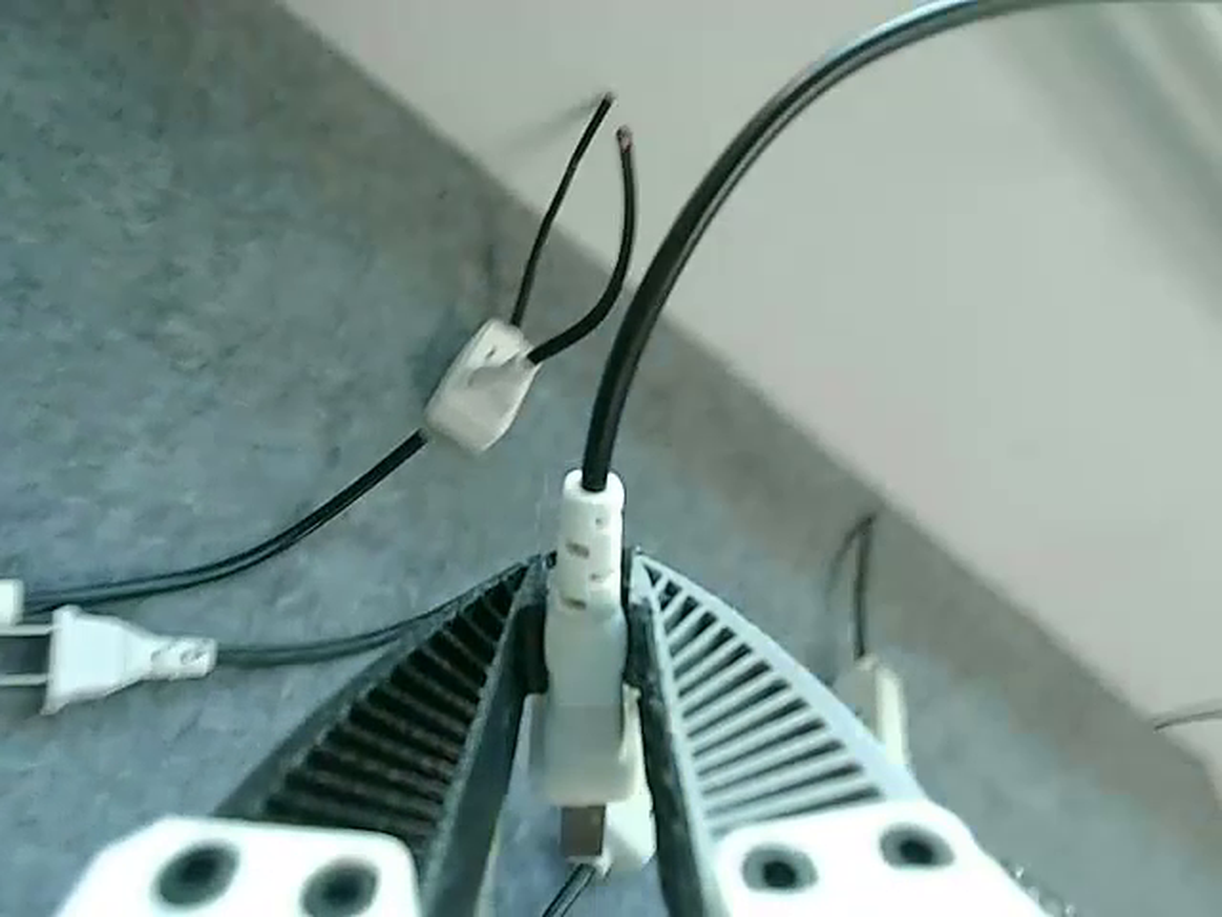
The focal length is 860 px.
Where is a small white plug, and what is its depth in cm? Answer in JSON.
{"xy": [472, 409], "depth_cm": 32.5}
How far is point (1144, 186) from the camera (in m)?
0.403
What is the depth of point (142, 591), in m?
0.244
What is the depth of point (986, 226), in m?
0.428
